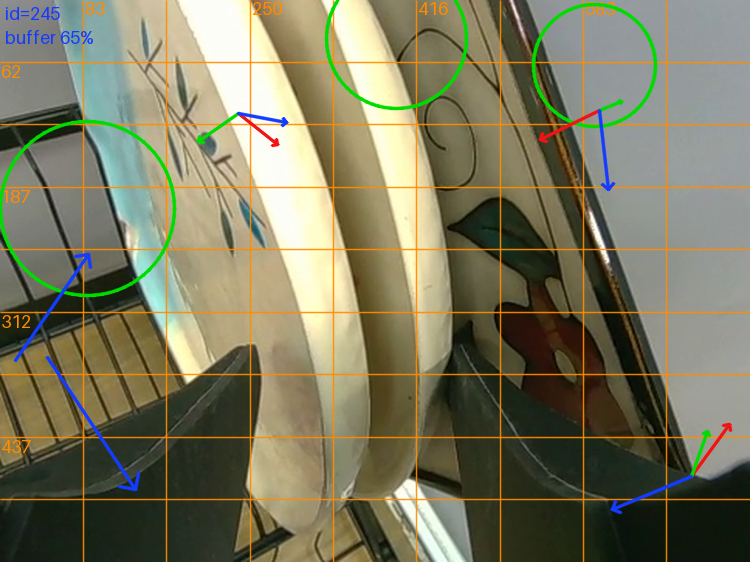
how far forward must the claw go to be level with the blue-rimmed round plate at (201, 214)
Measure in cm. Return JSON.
{"value_cm": 4.9}
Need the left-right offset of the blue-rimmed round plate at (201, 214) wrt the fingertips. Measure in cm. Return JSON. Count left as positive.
{"left_cm": 4.5}
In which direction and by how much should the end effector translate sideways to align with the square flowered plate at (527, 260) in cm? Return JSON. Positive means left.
{"left_cm": -3.8}
